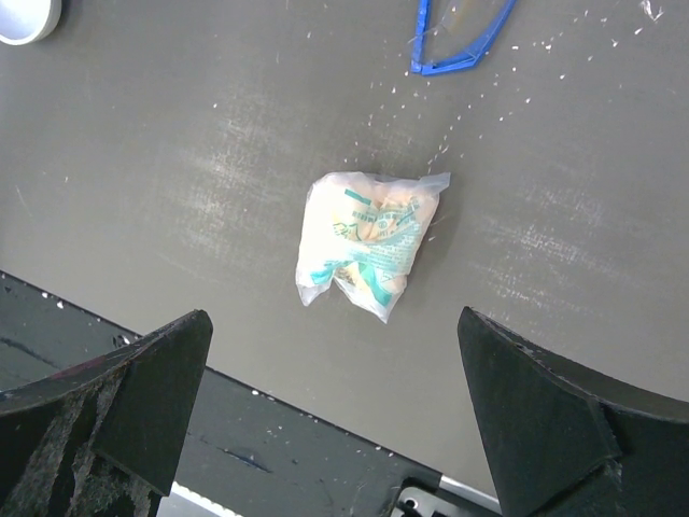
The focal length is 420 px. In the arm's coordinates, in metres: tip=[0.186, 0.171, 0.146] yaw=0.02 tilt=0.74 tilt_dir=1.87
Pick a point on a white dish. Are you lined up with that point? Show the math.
White dish: at (27, 21)
Where the gripper would land if lowered straight down: (378, 269)
Gap right in the picture ≈ -0.249 m
Gap up in the picture ≈ 0.158 m
Picture right, in the arm's axes = (cos(yaw), sin(yaw)) = (cos(0.02), sin(0.02)) = (1.000, 0.020)
Picture up, in the arm's axes = (-sin(yaw), cos(yaw)) = (-0.020, 1.000)
Move = gap right · picture right + gap up · picture up = -0.249 · (1.000, 0.020) + 0.158 · (-0.020, 1.000) = (-0.252, 0.153) m
Goal = tip + move = (0.186, 0.171) + (-0.252, 0.153) = (-0.066, 0.324) m
Distance to move = √((-0.252)² + 0.153²) = 0.295 m
Lined up (within 0.02 m)? 0.295 ≥ 0.02, so no
